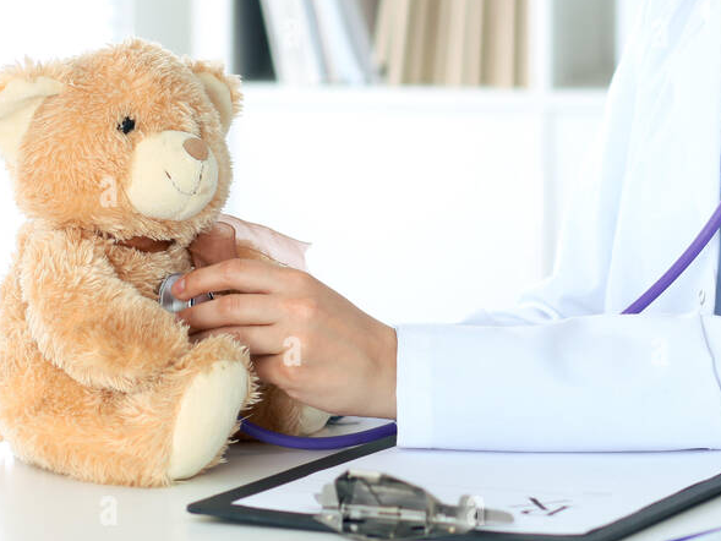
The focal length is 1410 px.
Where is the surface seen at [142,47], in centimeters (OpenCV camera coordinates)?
(-14, -14, 89)

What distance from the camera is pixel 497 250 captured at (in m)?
2.32

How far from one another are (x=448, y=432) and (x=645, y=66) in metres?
0.63

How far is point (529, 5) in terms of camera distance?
2313mm

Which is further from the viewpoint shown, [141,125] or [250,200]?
[250,200]

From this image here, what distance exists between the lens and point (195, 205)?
0.87 meters

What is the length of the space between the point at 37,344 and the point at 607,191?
28.3 inches

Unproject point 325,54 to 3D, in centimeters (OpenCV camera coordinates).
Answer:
(-6, -37, 243)

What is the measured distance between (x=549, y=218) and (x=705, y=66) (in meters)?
1.01

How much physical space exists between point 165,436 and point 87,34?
156cm

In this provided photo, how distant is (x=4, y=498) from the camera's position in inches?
33.5

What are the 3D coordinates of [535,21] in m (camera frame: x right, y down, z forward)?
(0.29, -0.41, 2.29)

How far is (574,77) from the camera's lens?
2.43 metres

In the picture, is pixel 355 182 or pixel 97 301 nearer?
pixel 97 301

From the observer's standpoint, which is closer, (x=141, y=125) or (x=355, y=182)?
(x=141, y=125)

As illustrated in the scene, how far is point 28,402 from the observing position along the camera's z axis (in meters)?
0.88

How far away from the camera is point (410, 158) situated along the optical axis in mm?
2356

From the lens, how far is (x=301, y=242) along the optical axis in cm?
102

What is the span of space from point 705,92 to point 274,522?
69 centimetres

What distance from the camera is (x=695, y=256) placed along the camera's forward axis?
113 cm

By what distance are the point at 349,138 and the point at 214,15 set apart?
332 mm
